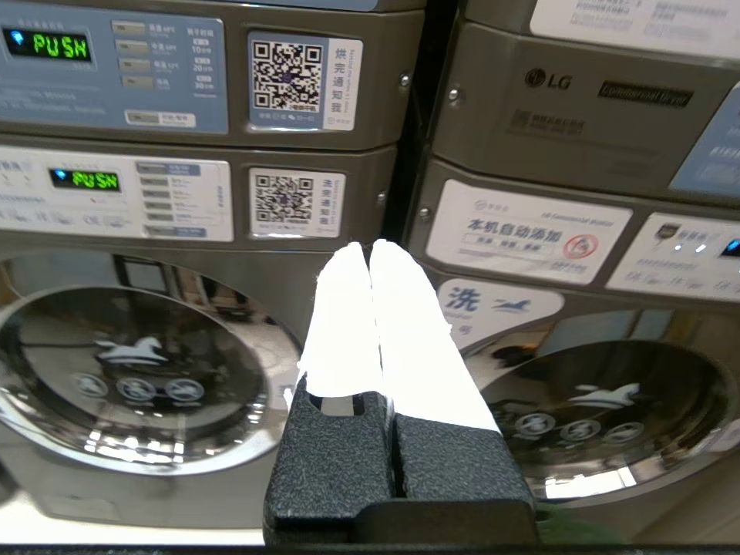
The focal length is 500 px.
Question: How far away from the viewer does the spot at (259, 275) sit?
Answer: 60.5 centimetres

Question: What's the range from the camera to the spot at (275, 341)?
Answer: 69.8 centimetres

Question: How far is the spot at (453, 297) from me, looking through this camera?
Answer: 61.6 centimetres

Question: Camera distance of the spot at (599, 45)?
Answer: 42.0 centimetres

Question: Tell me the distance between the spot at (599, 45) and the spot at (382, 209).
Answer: 26.1 centimetres

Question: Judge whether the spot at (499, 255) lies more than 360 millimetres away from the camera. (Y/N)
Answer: Y

